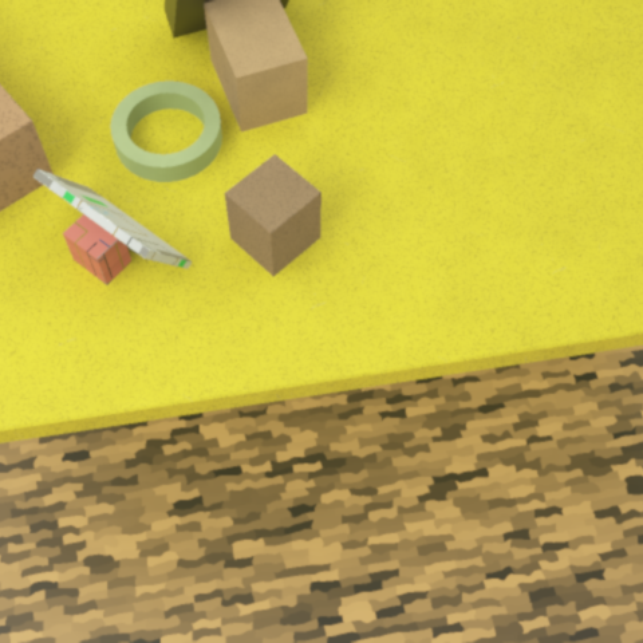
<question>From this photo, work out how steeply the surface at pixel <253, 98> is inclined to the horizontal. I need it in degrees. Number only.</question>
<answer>90</answer>
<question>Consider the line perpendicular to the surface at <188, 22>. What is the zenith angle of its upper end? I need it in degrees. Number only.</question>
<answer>61</answer>
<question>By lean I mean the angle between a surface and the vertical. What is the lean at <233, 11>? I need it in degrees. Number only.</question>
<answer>90</answer>
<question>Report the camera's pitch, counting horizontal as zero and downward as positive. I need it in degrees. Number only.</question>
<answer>62</answer>
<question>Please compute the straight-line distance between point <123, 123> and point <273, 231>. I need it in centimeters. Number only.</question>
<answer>22.1</answer>
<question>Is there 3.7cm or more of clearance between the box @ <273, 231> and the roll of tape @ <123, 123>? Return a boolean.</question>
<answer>True</answer>
